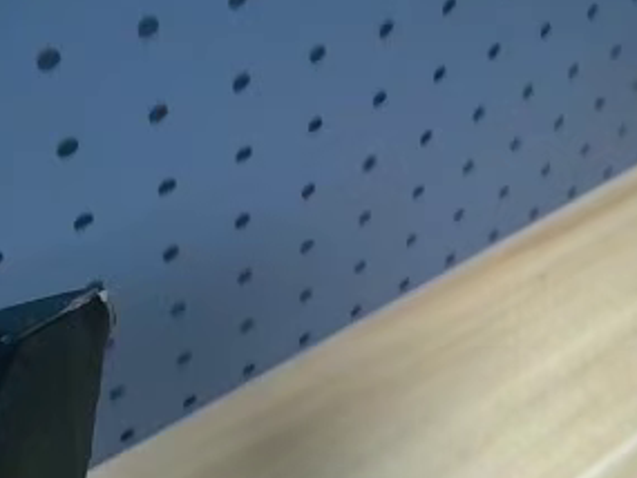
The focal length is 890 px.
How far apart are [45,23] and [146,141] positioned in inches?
1.73

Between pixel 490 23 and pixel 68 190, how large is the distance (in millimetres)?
141

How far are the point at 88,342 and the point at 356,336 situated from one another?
236 millimetres

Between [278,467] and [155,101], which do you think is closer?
[155,101]

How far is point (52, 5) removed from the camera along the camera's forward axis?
18.4 centimetres

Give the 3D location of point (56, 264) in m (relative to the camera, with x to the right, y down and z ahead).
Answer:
(-0.067, 0.007, 0.229)

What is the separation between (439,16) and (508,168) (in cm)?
9.5

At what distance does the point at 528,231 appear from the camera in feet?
1.227

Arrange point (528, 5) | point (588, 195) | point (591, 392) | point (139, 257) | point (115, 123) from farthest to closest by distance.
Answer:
point (588, 195) → point (591, 392) → point (528, 5) → point (139, 257) → point (115, 123)

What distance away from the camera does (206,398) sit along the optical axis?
0.306 m

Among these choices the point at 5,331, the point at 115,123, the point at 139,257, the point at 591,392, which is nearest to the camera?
the point at 5,331

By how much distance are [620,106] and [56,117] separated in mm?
245

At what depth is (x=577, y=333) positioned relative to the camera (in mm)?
335

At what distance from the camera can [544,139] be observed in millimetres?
340

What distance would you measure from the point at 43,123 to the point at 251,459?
142 millimetres

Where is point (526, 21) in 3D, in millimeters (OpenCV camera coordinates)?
(68, -71, 287)

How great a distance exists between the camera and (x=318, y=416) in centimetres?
30.6

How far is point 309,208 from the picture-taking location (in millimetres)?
278

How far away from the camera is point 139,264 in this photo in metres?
0.248

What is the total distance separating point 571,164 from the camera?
366 mm

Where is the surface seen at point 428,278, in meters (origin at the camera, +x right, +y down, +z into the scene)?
(0.043, 0.016, 0.350)

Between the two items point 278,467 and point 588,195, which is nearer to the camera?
point 278,467

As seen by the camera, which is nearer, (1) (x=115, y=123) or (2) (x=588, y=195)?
(1) (x=115, y=123)
